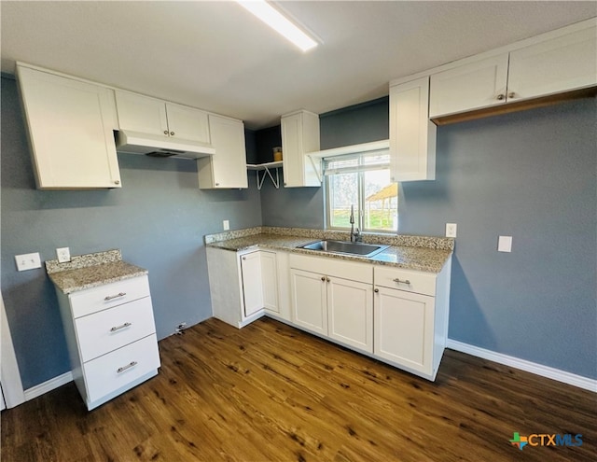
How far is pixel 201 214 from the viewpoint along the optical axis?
9.61 feet

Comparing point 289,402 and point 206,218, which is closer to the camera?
point 289,402

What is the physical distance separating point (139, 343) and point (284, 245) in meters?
1.48

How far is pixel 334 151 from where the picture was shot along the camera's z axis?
2.60m

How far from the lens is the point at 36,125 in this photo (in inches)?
65.6

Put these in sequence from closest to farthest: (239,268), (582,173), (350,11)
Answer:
(350,11) < (582,173) < (239,268)

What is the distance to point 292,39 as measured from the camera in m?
1.45

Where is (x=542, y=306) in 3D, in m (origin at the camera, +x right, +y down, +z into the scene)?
(1.80, 0.56, 1.88)

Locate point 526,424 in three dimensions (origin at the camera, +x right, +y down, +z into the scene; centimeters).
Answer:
(138, 117, 154)

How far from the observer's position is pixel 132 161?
2350mm

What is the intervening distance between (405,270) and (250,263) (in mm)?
1601

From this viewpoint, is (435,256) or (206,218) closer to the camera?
(435,256)

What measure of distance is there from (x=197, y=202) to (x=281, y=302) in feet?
4.80

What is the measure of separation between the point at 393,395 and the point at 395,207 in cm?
159

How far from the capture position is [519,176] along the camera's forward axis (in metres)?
1.87

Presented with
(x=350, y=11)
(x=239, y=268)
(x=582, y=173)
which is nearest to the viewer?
(x=350, y=11)

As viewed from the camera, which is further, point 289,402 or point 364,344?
point 364,344

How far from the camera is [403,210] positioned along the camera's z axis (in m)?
2.42

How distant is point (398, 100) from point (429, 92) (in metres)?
0.22

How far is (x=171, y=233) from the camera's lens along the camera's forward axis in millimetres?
2654

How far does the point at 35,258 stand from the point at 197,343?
57.7 inches

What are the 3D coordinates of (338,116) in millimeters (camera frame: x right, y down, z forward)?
(432, -1250, 2779)

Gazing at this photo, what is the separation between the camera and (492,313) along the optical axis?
208 cm
